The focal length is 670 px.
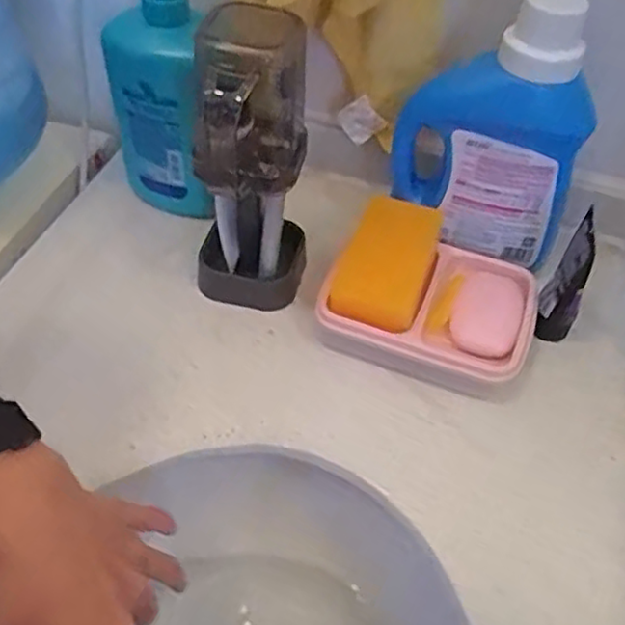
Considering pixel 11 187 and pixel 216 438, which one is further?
pixel 11 187

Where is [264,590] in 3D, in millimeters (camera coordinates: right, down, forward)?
(-37, 217, 526)

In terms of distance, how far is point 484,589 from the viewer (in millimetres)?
408

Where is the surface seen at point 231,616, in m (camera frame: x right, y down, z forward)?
(-0.061, 0.231, 0.514)

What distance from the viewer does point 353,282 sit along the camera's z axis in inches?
24.01

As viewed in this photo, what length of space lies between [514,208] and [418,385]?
157 mm

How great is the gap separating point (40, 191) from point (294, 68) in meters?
0.391

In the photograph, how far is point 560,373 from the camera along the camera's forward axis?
52.9 cm

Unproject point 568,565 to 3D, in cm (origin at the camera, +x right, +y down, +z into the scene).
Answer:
(16.1, 15.9, 42.3)

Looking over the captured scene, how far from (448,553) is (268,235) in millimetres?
261

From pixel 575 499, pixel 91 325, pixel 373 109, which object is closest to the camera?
pixel 575 499

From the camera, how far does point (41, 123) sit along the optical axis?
0.646m

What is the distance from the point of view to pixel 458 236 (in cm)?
55.8

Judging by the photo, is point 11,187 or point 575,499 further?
point 11,187

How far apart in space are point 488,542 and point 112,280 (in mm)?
345

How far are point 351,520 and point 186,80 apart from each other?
36.8cm

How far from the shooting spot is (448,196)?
0.537m

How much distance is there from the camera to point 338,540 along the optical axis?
543 mm

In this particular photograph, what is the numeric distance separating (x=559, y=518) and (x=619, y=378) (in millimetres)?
135

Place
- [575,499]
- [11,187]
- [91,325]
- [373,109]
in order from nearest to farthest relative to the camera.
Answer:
[575,499], [91,325], [373,109], [11,187]

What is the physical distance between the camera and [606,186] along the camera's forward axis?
58.4 centimetres

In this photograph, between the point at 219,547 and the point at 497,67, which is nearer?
the point at 497,67

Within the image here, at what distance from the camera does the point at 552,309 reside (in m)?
0.519
